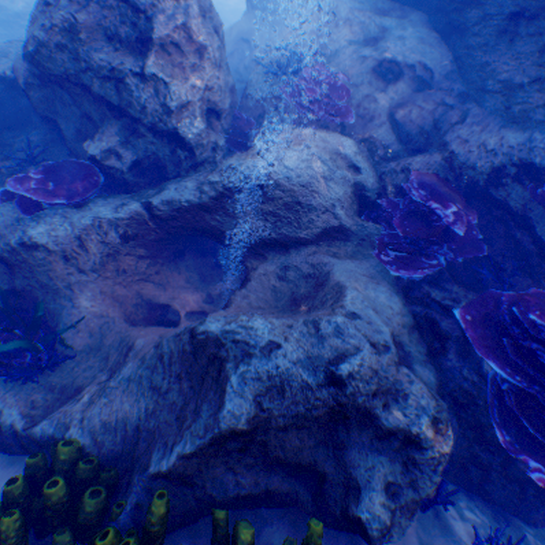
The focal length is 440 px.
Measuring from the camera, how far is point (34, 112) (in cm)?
768

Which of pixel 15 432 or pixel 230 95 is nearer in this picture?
pixel 15 432

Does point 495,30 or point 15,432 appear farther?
point 495,30

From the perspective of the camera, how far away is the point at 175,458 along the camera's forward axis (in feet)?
12.7

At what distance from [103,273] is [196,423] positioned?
9.69 feet

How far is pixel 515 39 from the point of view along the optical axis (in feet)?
19.2

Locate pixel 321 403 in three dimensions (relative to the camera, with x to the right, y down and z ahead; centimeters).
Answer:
(43, 107, 385)

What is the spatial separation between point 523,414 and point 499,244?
244cm

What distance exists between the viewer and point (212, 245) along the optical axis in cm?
753

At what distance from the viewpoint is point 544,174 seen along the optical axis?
5448 millimetres

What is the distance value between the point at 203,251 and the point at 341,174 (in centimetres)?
284

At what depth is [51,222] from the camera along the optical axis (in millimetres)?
5785

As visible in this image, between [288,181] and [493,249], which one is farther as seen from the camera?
[493,249]

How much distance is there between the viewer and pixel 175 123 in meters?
5.91

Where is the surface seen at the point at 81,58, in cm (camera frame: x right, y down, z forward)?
(-247, -281, 564)

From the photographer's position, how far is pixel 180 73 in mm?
5776

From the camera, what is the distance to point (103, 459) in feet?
14.3

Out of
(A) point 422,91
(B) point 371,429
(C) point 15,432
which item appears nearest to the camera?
(B) point 371,429

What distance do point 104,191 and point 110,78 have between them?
77.6 inches

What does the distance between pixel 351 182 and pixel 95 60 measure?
145 inches

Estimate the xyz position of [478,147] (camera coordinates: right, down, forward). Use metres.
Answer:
(2.96, -1.80, 5.86)

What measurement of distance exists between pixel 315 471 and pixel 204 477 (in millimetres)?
1025

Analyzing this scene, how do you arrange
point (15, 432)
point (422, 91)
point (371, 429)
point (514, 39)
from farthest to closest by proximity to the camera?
point (422, 91) > point (514, 39) > point (15, 432) > point (371, 429)
